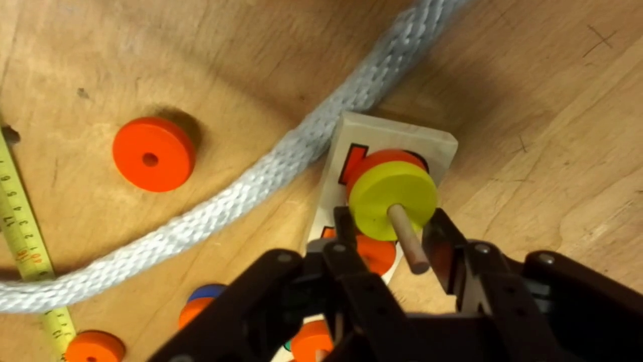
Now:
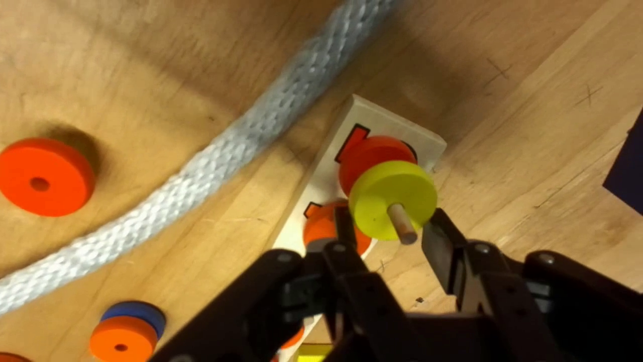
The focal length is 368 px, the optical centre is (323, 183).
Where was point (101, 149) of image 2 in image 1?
[201, 129]
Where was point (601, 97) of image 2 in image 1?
out of view
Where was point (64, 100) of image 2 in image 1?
[172, 83]
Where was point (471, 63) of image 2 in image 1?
[571, 30]
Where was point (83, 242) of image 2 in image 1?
[179, 220]
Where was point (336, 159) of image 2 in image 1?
moved
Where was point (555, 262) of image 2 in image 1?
on the gripper
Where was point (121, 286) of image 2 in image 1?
[207, 268]
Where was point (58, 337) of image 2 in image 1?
[148, 317]
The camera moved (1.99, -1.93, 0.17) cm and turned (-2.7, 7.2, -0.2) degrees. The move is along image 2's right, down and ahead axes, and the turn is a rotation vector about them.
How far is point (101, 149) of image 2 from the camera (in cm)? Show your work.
Same point in image 1: (201, 129)
Lens distortion: small
With the camera's turn undone = (201, 129) rotated by (2.7, -7.2, 0.2) degrees = (146, 107)
Parallax in x = 146 - 101 = 45 px
Pixels from centre = 146 - 323 = -177 px
Depth = (focal length * move right - pixels from centre * move ahead) / parallax = (368 * 1.99 - (-177) * 0.17) / 45 = (732.32 - (-30.09)) / 45 = 762.41 / 45 = 16.9 cm
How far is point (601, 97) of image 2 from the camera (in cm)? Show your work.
Same point in image 1: out of view, so can't triangulate
Estimated depth ≈ 18.6 cm
